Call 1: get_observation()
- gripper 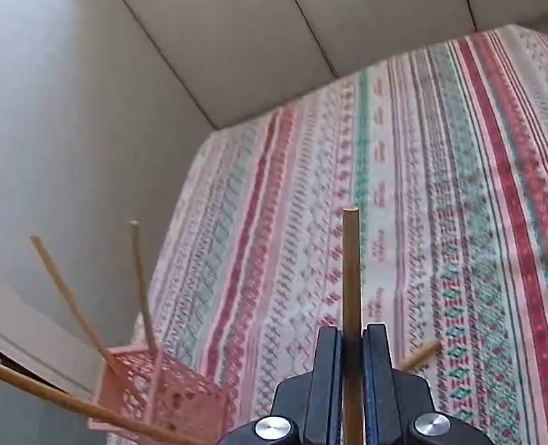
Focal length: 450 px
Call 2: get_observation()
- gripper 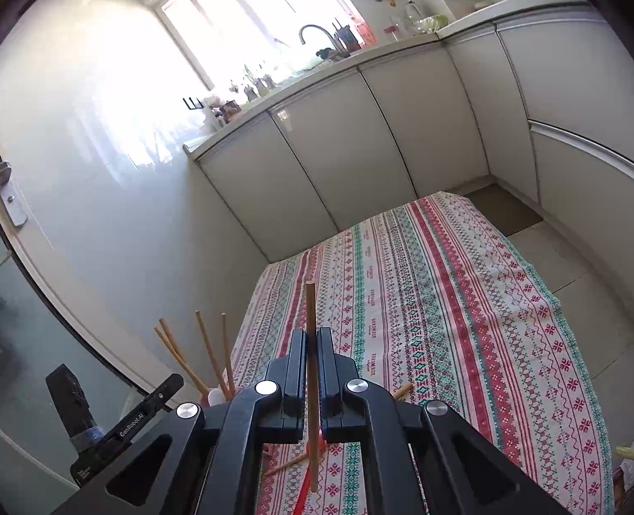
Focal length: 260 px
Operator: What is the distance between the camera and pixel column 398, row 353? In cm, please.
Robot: 33.4 centimeters
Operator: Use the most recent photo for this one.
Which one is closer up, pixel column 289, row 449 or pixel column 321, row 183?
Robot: pixel column 289, row 449
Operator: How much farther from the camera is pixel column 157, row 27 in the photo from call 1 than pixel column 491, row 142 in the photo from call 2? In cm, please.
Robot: 27.1 centimeters
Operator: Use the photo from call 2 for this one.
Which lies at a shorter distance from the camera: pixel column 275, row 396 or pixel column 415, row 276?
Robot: pixel column 275, row 396
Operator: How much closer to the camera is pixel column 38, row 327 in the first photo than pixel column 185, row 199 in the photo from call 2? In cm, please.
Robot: 38.7 centimeters
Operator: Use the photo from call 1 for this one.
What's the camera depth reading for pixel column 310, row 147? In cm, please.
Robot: 59.8 centimeters
